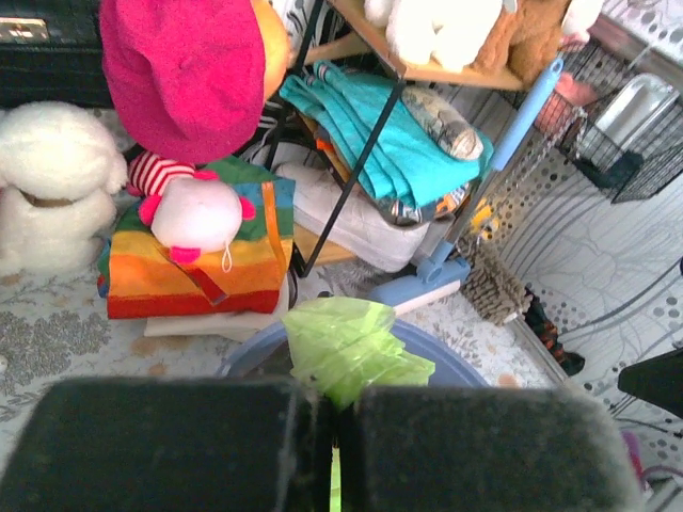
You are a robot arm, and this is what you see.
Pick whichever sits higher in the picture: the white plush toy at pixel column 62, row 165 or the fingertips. The white plush toy at pixel column 62, row 165 is higher in the picture.
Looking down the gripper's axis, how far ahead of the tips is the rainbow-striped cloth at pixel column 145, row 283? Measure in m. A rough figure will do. Still 0.22m.
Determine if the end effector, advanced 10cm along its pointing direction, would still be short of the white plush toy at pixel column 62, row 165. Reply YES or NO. YES
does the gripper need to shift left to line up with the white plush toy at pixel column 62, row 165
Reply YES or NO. YES
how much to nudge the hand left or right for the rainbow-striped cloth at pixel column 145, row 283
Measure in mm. About 250mm left, I think.
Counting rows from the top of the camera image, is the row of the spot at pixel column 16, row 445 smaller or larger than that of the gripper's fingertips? The row number is larger for the spot at pixel column 16, row 445.
